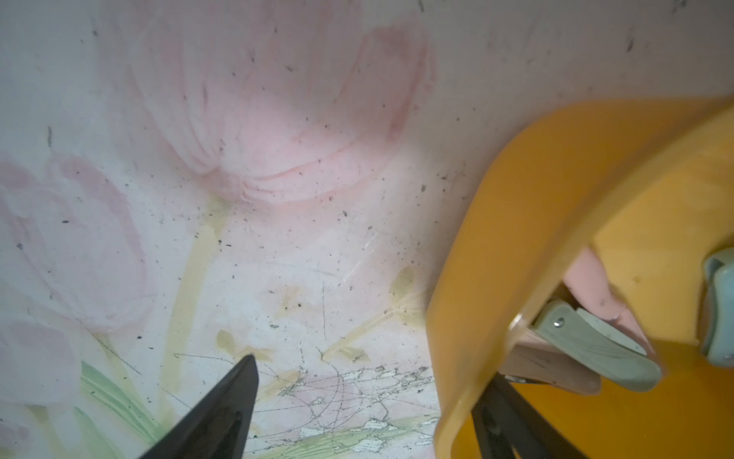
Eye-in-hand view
The shallow yellow plastic storage box at (651, 217) lies at roughly twelve centimetres from the camera.
For the TCP to aim directly at the shallow yellow plastic storage box at (651, 217), the required in-plane correction is fourteen centimetres to the right and three centimetres up.
